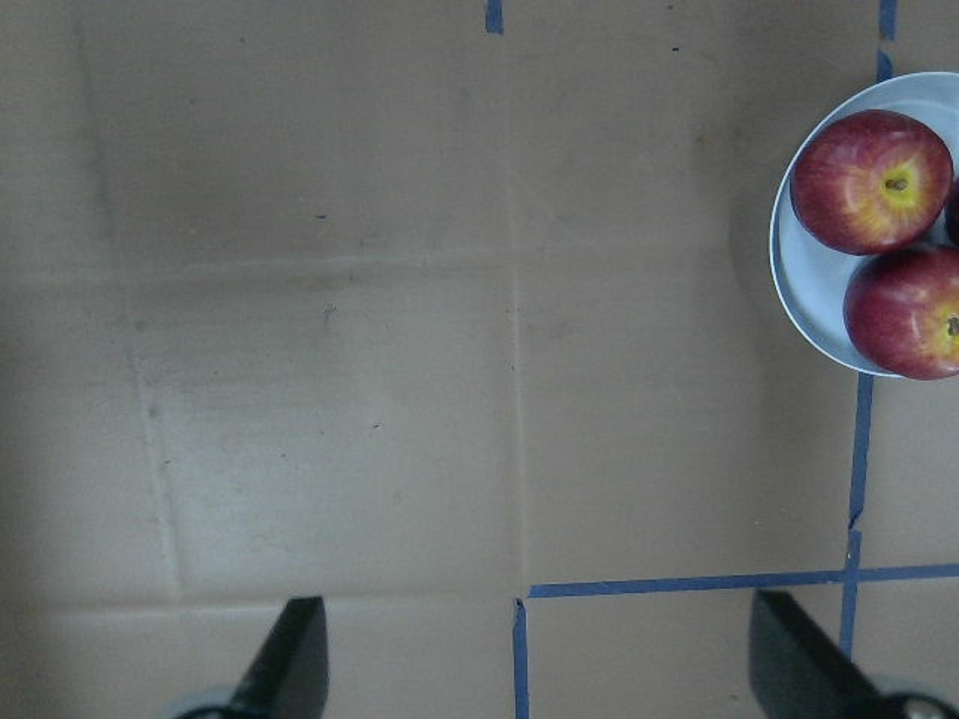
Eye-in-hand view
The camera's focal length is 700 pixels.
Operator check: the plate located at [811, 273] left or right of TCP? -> I'm going with right.
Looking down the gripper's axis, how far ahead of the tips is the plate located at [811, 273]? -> About 28.6cm, forward only.
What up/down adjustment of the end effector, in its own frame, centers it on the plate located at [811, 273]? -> Move the gripper 8.4cm up.
